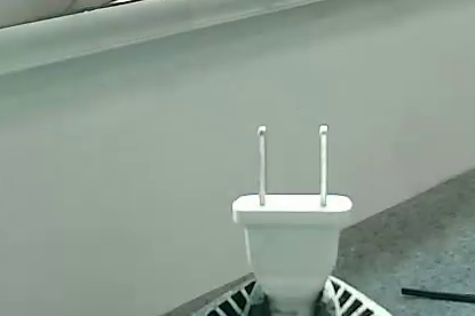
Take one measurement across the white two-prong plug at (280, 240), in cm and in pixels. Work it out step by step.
Real span ≈ 2.2 cm
Opposite edges: (245, 229), (335, 258)
Apparent span = √((335 - 245)² + (258 - 229)²) = 95 px
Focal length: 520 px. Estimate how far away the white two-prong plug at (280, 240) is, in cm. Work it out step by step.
Distance = focal length · real span / apparent span = 520 · 2.2 / 95 = 12.0 cm
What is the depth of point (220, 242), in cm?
50.9
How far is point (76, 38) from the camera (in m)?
0.389
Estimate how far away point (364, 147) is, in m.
0.568
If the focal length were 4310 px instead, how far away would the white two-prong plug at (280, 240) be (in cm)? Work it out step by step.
Distance = focal length · real span / apparent span = 4310 · 2.2 / 95 = 99.8 cm
